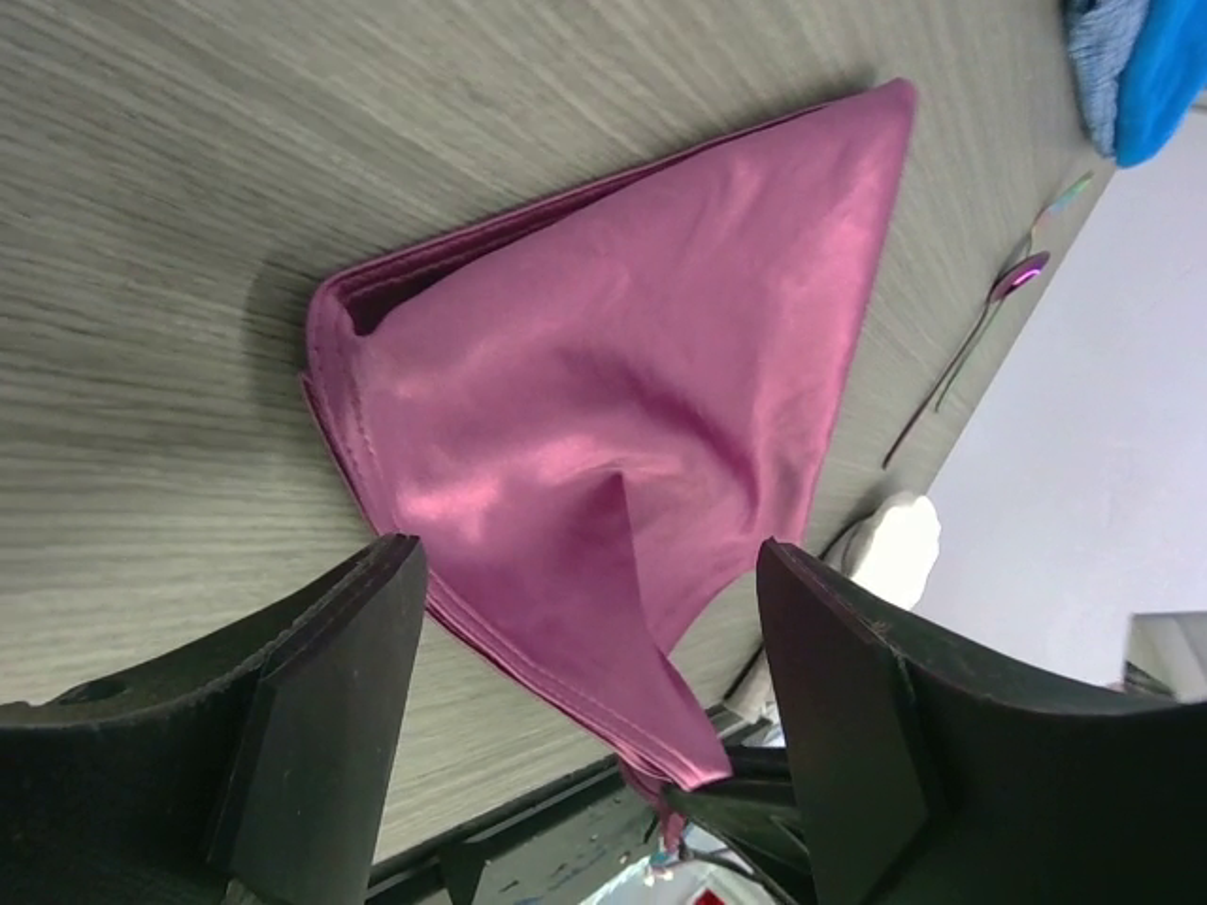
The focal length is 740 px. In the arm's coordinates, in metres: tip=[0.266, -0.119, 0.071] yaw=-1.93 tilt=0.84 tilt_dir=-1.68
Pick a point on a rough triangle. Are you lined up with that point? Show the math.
Rough triangle: at (623, 378)
Going straight down, the gripper lands at: (436, 443)
Gap right in the image ≈ 0.069 m
Gap up in the image ≈ -0.016 m (measured parallel to the ground, though from here the point appears above the landing spot)
Image right, in the arm's axes = (cos(yaw), sin(yaw)) = (cos(-1.93), sin(-1.93)) = (-0.352, -0.936)
Image up, in the arm's axes = (-sin(yaw), cos(yaw)) = (0.936, -0.352)
Move = gap right × image right + gap up × image up = 0.069 × (-0.352, -0.936) + (-0.016) × (0.936, -0.352) = (-0.039, -0.059) m
Goal = tip + move = (0.266, -0.119) + (-0.039, -0.059) = (0.227, -0.178) m
Length of the move = √((-0.039)² + (-0.059)²) = 0.071 m
Lined up (within 0.02 m)? 0.071 ≥ 0.02, so no
